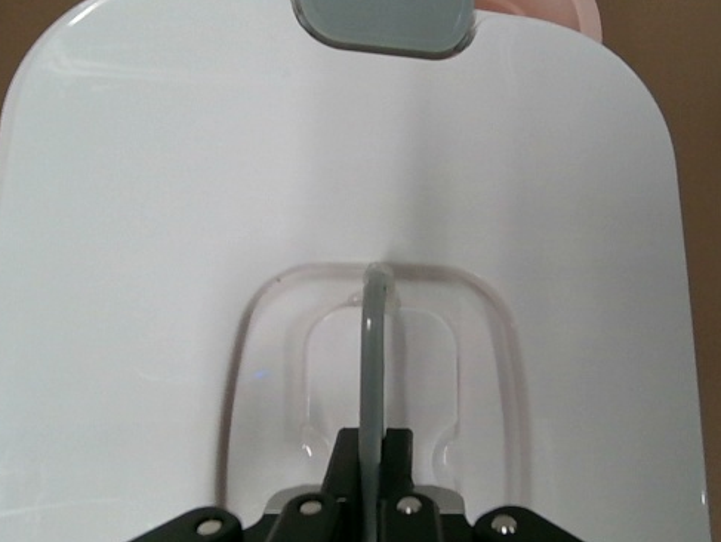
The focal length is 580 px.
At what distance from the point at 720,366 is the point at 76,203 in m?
0.45

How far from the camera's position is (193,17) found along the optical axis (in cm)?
20.8

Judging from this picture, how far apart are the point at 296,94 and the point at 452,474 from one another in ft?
0.48

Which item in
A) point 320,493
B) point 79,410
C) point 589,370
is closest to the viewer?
point 320,493

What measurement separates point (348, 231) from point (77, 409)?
103 mm

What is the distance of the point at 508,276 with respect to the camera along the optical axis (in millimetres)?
210

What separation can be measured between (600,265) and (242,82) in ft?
0.49

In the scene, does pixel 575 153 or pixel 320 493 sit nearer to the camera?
pixel 320 493

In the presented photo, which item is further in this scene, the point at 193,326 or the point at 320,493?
the point at 193,326

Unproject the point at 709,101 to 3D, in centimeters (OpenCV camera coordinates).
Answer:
(27.9, -13.5, 42.8)

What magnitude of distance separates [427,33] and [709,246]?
33.6 cm

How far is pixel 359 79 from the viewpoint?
21.3cm

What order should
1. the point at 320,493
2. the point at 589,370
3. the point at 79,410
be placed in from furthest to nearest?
the point at 589,370 → the point at 79,410 → the point at 320,493

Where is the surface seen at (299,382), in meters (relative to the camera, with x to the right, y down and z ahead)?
(-0.020, 0.038, 0.201)

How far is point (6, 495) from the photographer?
179mm

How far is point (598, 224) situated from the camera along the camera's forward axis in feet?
0.70

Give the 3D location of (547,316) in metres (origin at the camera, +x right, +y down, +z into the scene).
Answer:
(0.069, 0.017, 0.209)

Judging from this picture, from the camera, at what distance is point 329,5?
0.697 feet

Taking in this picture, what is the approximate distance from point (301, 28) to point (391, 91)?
4.1 cm

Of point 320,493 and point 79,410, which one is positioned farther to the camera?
point 79,410

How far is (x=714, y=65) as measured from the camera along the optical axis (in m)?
0.43

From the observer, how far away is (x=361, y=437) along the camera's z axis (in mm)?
147

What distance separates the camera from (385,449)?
147 mm
